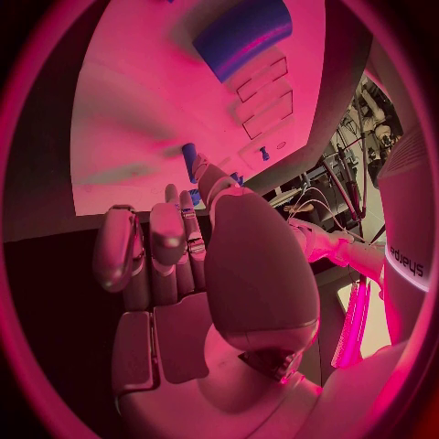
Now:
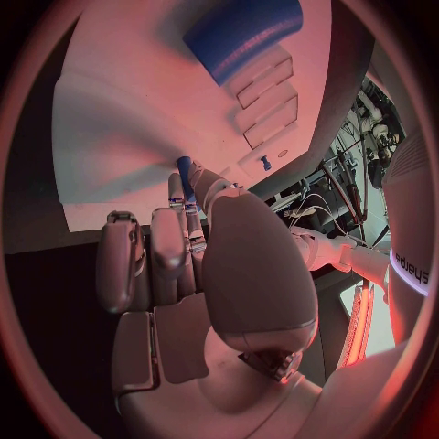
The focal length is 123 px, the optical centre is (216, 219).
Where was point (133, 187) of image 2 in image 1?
[141, 171]
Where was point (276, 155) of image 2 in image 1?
[275, 146]
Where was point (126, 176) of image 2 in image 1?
[135, 161]
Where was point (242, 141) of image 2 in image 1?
[242, 131]
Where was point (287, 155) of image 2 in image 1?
[286, 148]
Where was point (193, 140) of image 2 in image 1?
[197, 129]
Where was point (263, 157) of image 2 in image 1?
[262, 148]
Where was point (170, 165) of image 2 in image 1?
[176, 151]
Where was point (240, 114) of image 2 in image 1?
[239, 107]
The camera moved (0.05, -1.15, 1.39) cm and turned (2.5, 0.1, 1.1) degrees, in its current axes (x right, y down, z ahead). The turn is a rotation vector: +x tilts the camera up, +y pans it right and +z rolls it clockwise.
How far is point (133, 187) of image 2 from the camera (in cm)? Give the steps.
Match in image 1: (141, 171)
Lens distortion: too large to triangulate
Estimated depth ≈ 13.5 cm
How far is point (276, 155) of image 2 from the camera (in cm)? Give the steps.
Match in image 1: (275, 146)
Lens distortion: too large to triangulate
Estimated depth ≈ 20.7 cm
